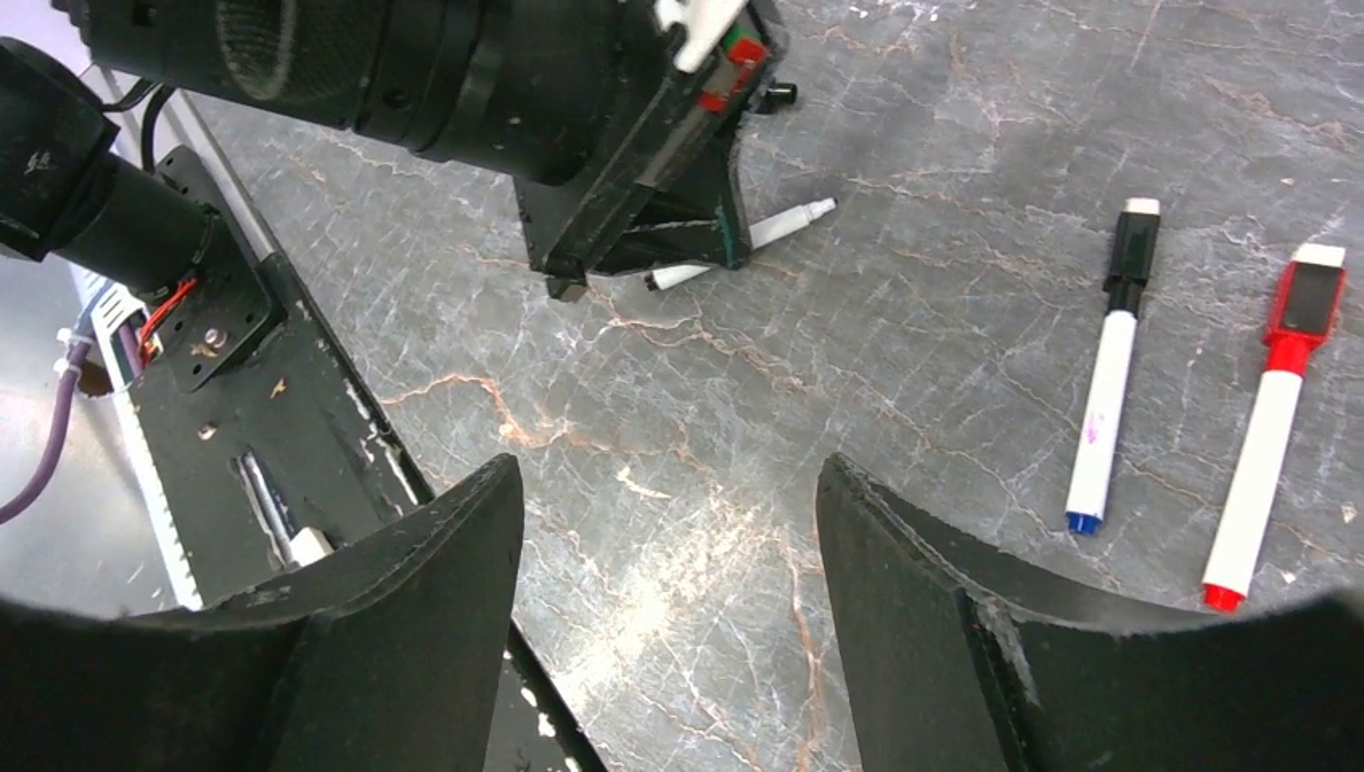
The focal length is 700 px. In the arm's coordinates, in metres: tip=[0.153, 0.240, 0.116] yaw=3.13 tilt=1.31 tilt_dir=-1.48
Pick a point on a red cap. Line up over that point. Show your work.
Red cap: pixel (1224, 599)
Spot straight below the gripper: (778, 549)
Offset right in the image ~ 0.123 m
Offset up in the image ~ -0.022 m
Image right, in the arm's axes = (cos(yaw), sin(yaw)) = (cos(3.13), sin(3.13)) = (-1.000, 0.012)
Image up, in the arm's axes = (-sin(yaw), cos(yaw)) = (-0.012, -1.000)
Move = offset right * image right + offset up * image up = 0.123 * (-1.000, 0.012) + (-0.022) * (-0.012, -1.000) = (-0.123, 0.023) m
Goal = tip + move = (0.153, 0.240) + (-0.123, 0.023) = (0.030, 0.263) m
Distance to move = sqrt((-0.123)**2 + 0.023**2) = 0.125 m
Lined up before the move (within 0.02 m)? 0.125 >= 0.02, so no
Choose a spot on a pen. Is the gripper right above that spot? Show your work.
Pen: pixel (1139, 221)
Spot straight below the gripper: (778, 549)
Offset right in the image ~ 0.129 m
Offset up in the image ~ 0.097 m
Image right, in the arm's axes = (cos(yaw), sin(yaw)) = (cos(3.13), sin(3.13)) = (-1.000, 0.012)
Image up, in the arm's axes = (-sin(yaw), cos(yaw)) = (-0.012, -1.000)
Move = offset right * image right + offset up * image up = 0.129 * (-1.000, 0.012) + 0.097 * (-0.012, -1.000) = (-0.130, -0.095) m
Goal = tip + move = (0.153, 0.240) + (-0.130, -0.095) = (0.023, 0.145) m
Distance to move = sqrt((-0.130)**2 + (-0.095)**2) = 0.161 m
Lined up (within 0.02 m)? 0.161 >= 0.02, so no
